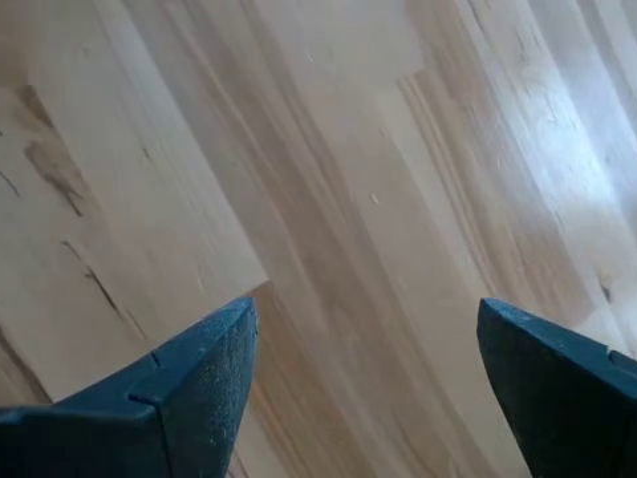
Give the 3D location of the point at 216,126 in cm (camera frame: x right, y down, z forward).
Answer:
(-4.2, -4.7, 18.1)

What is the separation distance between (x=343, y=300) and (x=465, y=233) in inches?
3.07

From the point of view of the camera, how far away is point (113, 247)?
0.533 feet

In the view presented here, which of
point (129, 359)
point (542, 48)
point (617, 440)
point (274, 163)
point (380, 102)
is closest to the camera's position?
point (617, 440)

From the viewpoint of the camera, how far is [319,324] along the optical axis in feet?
0.617

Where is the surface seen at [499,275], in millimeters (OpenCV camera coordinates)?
(97, 20, 227)

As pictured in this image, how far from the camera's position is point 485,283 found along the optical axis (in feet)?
0.733

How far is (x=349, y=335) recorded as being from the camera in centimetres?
19.3

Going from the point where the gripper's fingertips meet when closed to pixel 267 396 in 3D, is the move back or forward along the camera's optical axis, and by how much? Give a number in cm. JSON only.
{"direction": "forward", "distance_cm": 6.8}

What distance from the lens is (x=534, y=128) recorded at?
0.814ft

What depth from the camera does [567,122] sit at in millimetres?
259

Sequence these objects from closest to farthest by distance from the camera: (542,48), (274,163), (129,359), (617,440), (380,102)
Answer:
1. (617,440)
2. (129,359)
3. (274,163)
4. (380,102)
5. (542,48)

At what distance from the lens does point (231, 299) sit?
176 millimetres

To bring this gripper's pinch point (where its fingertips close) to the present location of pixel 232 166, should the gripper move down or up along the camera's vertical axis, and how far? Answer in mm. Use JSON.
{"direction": "up", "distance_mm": 49}

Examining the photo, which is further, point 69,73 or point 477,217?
point 477,217

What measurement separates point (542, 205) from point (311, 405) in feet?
0.562

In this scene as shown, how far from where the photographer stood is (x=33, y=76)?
0.523ft

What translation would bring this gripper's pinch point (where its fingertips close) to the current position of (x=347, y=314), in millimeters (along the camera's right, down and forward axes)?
(-1, 15, 85)

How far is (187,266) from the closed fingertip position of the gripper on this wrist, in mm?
91

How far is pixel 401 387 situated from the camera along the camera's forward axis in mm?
199

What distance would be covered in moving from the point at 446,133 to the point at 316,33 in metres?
0.083

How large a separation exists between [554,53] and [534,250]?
12.7 cm

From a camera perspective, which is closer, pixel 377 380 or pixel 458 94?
pixel 377 380

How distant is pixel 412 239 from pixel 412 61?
93 millimetres

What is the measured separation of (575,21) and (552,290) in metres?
0.176

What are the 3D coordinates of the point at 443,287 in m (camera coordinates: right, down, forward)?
(0.063, 0.024, 0.214)

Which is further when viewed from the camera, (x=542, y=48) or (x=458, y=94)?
(x=542, y=48)
